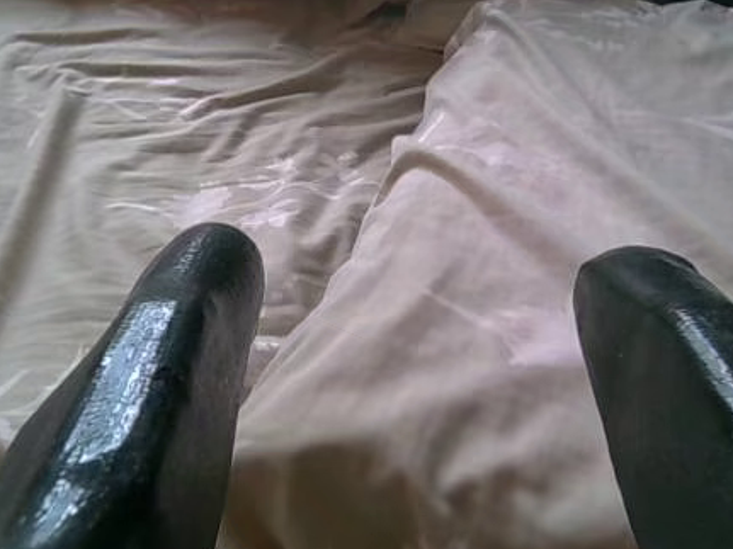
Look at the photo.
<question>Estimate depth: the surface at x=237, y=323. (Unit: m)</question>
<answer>around 0.090 m</answer>
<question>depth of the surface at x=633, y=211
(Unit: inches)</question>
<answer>around 16.5 in</answer>
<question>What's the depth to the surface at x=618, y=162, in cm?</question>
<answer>around 45.7 cm</answer>
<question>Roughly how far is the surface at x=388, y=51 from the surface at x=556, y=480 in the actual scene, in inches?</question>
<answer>around 22.5 in</answer>
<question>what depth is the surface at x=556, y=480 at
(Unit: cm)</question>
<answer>around 30.2 cm</answer>
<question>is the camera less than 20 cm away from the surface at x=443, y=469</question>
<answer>nope</answer>
